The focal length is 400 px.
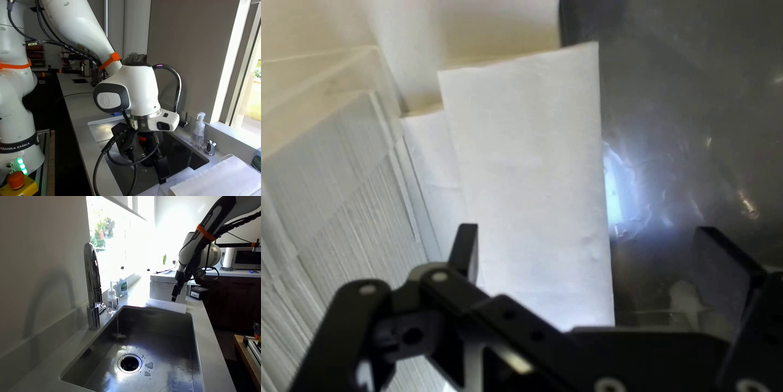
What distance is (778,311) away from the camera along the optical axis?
0.316 ft

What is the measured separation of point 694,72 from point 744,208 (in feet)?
0.54

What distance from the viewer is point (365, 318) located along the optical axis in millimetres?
94

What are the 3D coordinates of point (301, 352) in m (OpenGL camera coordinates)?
(-0.089, -0.063, -0.158)

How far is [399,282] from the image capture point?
241 millimetres

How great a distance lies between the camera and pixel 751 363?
0.08 metres

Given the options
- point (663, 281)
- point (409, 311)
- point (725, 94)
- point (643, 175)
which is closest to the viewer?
point (409, 311)

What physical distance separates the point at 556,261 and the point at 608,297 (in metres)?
0.05

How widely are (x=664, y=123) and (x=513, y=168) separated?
22.7 cm

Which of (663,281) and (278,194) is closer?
(278,194)

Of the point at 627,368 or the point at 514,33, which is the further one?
the point at 514,33

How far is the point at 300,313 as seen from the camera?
0.518 feet

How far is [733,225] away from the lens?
1.450ft

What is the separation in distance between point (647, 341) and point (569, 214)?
0.462ft

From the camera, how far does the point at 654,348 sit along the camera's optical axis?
0.09 meters

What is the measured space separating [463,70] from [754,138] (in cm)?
31.7

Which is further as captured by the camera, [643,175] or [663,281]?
[663,281]

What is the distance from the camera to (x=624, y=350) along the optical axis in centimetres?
9.0

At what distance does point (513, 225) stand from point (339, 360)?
0.16 m

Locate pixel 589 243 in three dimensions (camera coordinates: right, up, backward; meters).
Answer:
(0.041, -0.029, -0.243)

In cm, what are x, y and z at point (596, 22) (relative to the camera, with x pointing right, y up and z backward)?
(6.4, 15.0, -34.6)

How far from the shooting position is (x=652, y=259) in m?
0.48

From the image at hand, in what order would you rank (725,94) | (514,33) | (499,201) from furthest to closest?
(725,94) > (499,201) > (514,33)
